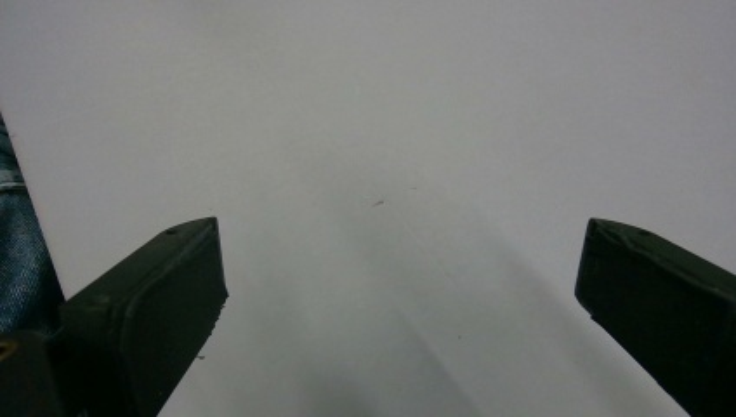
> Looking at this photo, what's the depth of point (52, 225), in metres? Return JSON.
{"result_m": 0.149}
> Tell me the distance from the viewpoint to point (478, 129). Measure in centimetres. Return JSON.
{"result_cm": 19.6}
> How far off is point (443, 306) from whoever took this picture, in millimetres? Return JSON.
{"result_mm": 143}
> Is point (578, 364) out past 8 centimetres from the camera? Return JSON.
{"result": true}
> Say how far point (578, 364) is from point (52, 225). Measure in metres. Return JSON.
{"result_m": 0.208}
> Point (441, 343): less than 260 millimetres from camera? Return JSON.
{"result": true}
